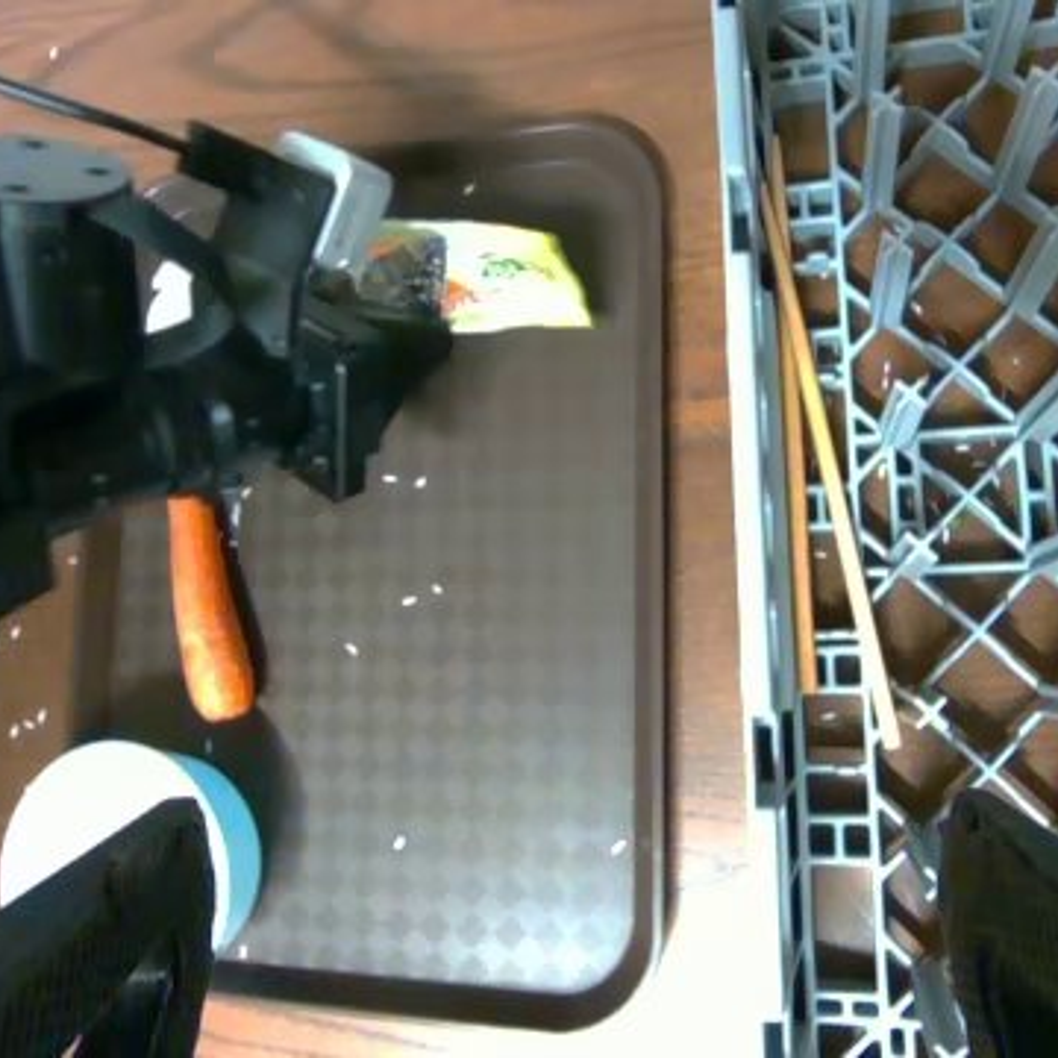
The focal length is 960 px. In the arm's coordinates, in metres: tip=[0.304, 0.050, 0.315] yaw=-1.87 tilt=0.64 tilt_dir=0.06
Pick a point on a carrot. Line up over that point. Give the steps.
Carrot: pixel (216, 656)
Going straight down, the gripper lands at: (757, 742)
Offset right in the image ≈ -0.254 m
Offset up in the image ≈ 0.028 m
Image right, in the arm's axes = (cos(yaw), sin(yaw)) = (cos(-1.87), sin(-1.87)) = (-0.295, -0.956)
Image up, in the arm's axes = (-sin(yaw), cos(yaw)) = (0.956, -0.295)
Move = offset right * image right + offset up * image up = -0.254 * (-0.295, -0.956) + 0.028 * (0.956, -0.295) = (0.102, 0.235) m
New position = tip + move = (0.304, 0.050) + (0.102, 0.235) = (0.406, 0.285) m
Length of the move = sqrt(0.102^2 + 0.235^2) = 0.256 m
Lined up already (within 0.02 m)? 0.256 >= 0.02, so no
